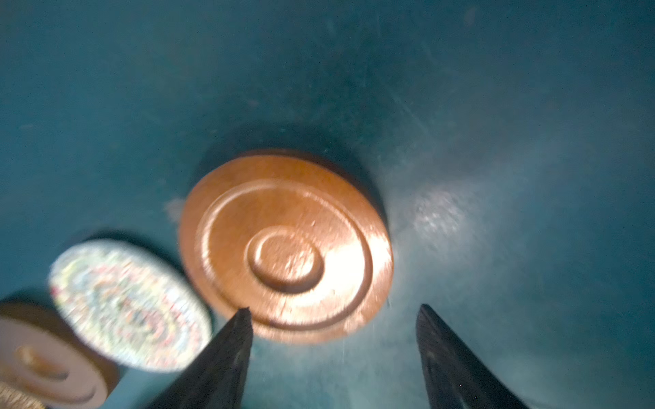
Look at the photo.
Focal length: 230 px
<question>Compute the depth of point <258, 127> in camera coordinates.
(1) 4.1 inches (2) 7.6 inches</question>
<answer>(1) 4.1 inches</answer>
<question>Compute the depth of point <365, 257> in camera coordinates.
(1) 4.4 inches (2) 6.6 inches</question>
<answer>(1) 4.4 inches</answer>
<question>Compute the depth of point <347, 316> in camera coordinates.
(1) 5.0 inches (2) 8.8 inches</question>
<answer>(1) 5.0 inches</answer>
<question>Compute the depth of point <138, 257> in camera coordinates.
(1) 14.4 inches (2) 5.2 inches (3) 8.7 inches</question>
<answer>(2) 5.2 inches</answer>
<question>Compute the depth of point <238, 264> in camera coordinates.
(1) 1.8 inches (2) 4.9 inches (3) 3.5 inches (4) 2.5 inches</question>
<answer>(2) 4.9 inches</answer>
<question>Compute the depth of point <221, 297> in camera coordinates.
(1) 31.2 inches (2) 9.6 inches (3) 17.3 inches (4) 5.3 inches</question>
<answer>(4) 5.3 inches</answer>
